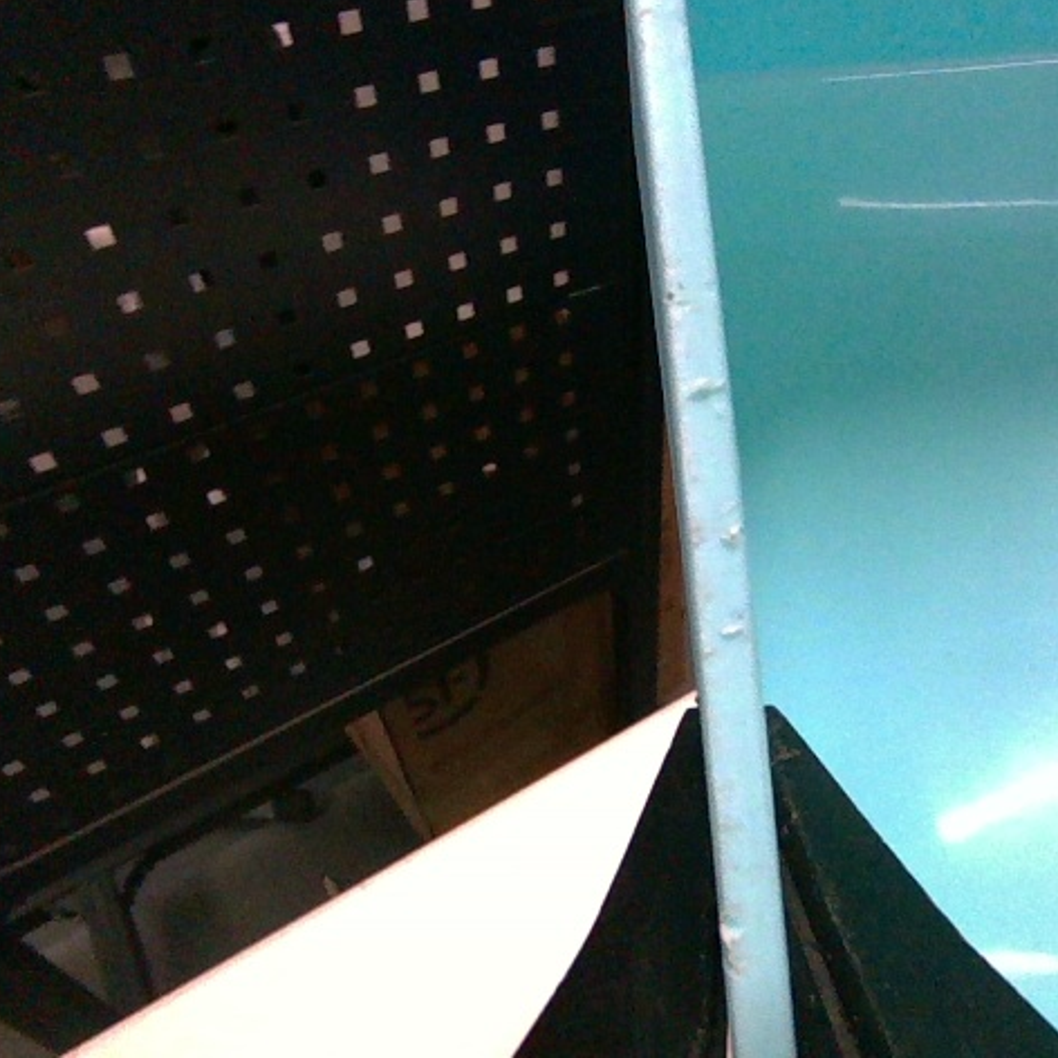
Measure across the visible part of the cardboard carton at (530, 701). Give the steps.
True size ~ 29.3 cm
Edge pixels: (389, 784), (616, 652)
Apparent size = sqrt((616 - 389)**2 + (784 - 652)**2) = 263 px
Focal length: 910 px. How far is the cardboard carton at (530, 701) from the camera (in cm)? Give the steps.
Depth = focal length * true size / apparent size = 910 * 29.3 / 263 = 101.4 cm
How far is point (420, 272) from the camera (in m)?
0.553
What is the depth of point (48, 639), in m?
0.550
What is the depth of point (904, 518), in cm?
16.6
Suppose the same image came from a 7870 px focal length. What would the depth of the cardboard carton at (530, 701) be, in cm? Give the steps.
Depth = focal length * true size / apparent size = 7870 * 29.3 / 263 = 876.8 cm
